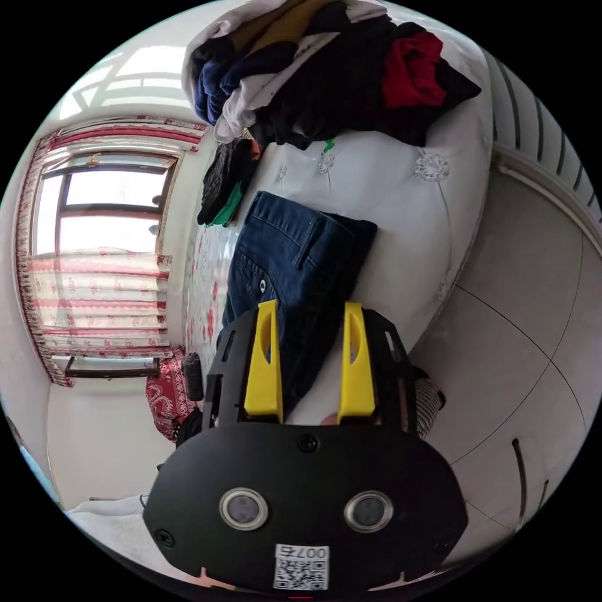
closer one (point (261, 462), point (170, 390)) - point (261, 462)
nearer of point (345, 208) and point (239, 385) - point (239, 385)
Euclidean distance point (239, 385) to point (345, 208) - 8 inches
